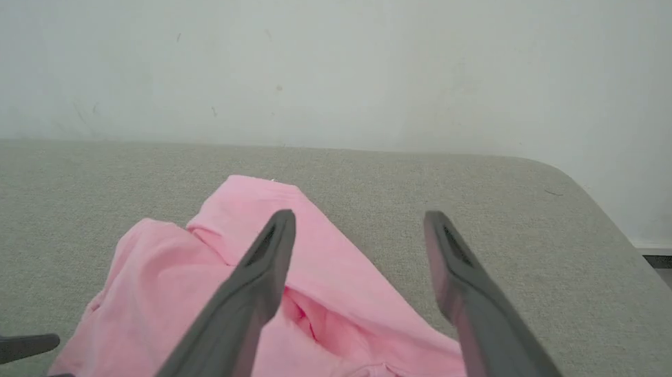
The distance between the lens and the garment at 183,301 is 199 mm.
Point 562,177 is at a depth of 457 mm.
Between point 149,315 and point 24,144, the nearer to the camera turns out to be point 149,315.
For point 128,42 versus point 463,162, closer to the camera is point 463,162.
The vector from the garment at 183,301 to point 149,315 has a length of 17 mm.
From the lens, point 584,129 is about 562 mm away.
